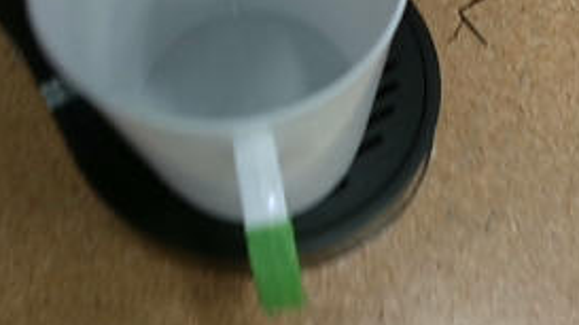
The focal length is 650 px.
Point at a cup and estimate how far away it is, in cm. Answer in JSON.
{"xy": [219, 1], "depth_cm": 19.3}
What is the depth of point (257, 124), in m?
0.112
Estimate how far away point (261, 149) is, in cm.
11.5
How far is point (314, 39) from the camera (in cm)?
19.7
